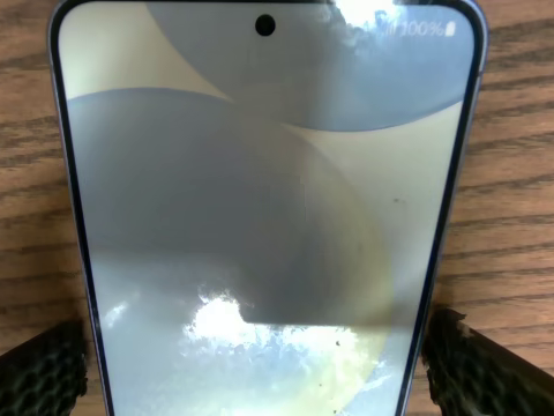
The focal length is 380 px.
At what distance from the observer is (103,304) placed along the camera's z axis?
0.260 feet

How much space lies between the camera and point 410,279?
83mm

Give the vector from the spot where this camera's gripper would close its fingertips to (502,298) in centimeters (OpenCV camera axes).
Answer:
(6.5, -1.2, 0.2)

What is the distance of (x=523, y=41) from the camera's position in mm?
75

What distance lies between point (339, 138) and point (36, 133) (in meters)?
0.06

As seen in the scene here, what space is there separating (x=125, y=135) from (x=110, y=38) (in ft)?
0.05

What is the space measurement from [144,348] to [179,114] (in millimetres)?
54

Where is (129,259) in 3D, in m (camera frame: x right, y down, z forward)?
(-0.031, 0.011, 0.076)

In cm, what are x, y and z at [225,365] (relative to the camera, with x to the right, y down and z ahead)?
(-1.2, 3.7, 8.8)

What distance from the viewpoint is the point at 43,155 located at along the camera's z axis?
7.5 cm

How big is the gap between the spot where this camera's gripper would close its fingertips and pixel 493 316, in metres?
0.06

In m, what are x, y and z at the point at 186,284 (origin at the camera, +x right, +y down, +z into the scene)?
(-0.019, 0.016, 0.079)

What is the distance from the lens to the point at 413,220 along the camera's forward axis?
0.254 feet

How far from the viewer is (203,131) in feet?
0.22

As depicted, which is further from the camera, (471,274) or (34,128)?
(471,274)

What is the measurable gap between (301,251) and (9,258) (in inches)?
2.68

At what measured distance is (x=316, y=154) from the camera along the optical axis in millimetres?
71

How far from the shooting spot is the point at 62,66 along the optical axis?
0.06m

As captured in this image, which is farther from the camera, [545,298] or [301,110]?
[545,298]

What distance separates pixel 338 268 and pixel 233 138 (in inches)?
1.38

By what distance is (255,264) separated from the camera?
7.9cm

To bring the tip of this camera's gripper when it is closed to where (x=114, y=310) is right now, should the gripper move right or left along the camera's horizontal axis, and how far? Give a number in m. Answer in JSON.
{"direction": "left", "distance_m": 0.027}

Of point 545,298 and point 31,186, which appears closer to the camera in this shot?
point 31,186
